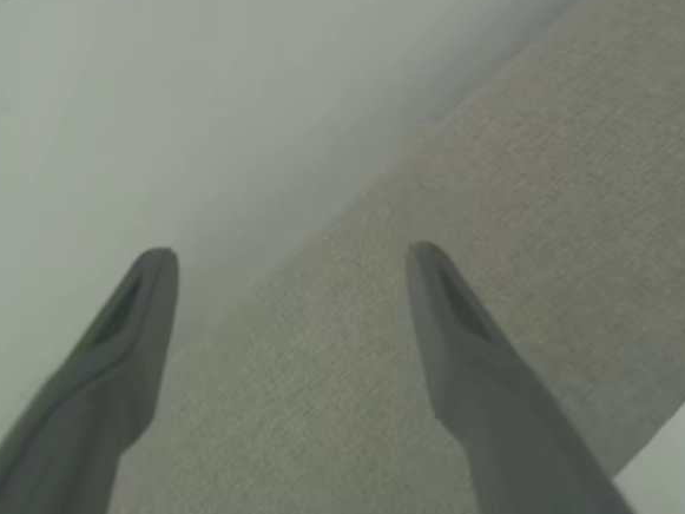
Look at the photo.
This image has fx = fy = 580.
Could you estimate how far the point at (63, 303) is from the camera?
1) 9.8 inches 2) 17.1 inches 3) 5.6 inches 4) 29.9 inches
2)
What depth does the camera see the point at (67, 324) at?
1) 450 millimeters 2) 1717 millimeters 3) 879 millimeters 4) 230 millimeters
1)
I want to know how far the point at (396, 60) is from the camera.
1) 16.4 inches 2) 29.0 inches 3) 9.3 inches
1)
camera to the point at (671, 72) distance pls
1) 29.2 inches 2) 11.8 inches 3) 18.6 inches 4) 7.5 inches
2)
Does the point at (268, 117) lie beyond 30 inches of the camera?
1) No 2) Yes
1)
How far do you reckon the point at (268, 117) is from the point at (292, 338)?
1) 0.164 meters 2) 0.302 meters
1)
